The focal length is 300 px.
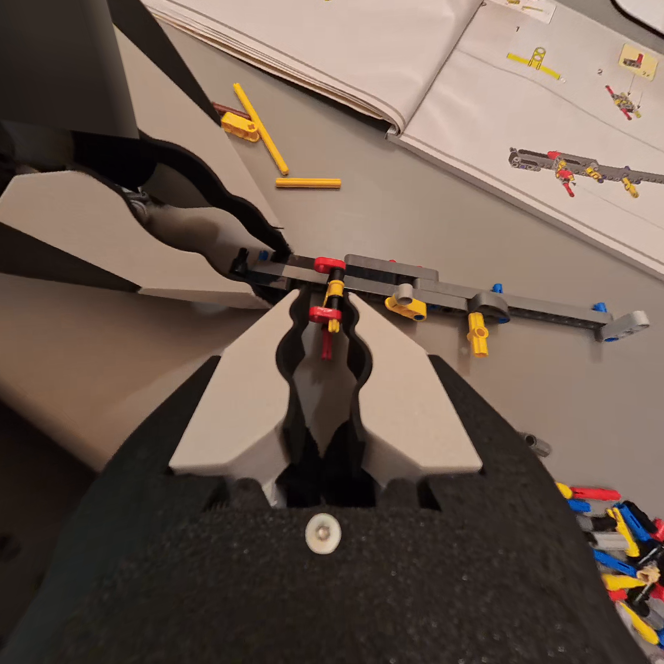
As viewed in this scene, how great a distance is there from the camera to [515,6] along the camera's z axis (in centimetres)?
23.0

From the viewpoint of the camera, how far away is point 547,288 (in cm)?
18.4

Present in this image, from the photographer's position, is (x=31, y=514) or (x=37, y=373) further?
(x=37, y=373)

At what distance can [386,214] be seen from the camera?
0.601 feet

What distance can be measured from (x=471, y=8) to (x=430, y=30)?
4.6 centimetres

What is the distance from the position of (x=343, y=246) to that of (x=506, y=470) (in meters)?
0.141

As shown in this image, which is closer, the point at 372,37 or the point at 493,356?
the point at 493,356

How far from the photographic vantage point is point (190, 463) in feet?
0.211

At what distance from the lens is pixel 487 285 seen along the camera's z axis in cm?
18.0

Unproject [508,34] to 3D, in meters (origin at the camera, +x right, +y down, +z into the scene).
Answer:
(0.133, -0.223, 0.222)

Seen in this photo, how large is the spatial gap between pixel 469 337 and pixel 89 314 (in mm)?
198

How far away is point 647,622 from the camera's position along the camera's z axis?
0.477 feet

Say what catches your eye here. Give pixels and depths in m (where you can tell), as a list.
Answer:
- small dark grey connector (536, 443)
- beam (388, 268): 0.164 m

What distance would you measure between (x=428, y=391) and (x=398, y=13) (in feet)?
0.874

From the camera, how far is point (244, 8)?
200 mm

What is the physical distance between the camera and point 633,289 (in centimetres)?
19.0

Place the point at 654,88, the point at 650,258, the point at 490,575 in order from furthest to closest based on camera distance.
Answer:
the point at 654,88 → the point at 650,258 → the point at 490,575

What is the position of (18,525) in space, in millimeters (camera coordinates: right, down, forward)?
(-118, 73, 112)
